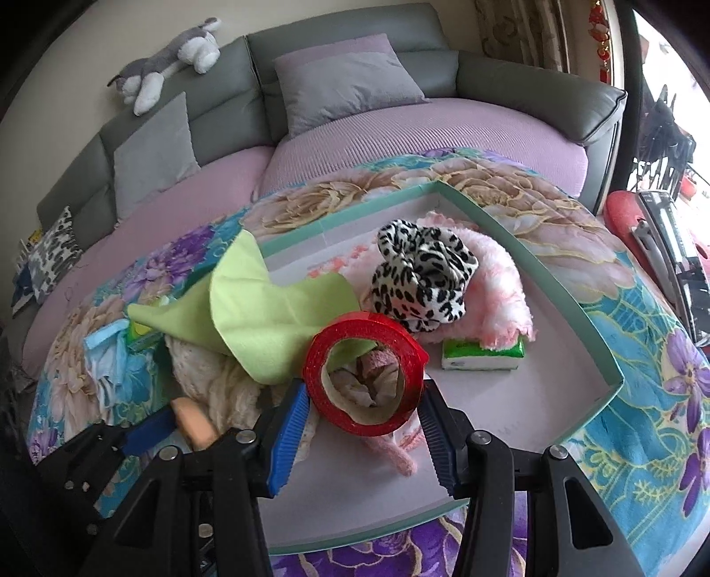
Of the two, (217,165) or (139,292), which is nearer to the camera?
(139,292)

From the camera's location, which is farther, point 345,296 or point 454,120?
point 454,120

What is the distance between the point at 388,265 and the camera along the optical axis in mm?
122

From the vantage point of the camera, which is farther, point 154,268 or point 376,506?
point 154,268

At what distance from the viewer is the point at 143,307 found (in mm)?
132

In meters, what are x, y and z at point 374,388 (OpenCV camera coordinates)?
(0.008, 0.039, 0.138)

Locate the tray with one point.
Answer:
(555, 284)

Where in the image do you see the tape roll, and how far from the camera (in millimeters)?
(365, 385), 139 millimeters

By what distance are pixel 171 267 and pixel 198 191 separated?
1.079 ft

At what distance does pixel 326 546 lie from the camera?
94 mm

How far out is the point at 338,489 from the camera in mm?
130

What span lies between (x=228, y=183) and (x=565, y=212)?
2.067 ft

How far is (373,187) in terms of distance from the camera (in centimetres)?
31.3

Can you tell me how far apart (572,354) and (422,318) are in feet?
0.365

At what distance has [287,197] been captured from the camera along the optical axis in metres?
0.351

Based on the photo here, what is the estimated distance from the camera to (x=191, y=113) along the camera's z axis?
65.4 cm

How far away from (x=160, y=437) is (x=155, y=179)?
2.979 ft

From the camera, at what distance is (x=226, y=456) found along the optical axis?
65mm

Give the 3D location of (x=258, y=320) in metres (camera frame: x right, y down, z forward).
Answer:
(-0.050, 0.003, 0.128)
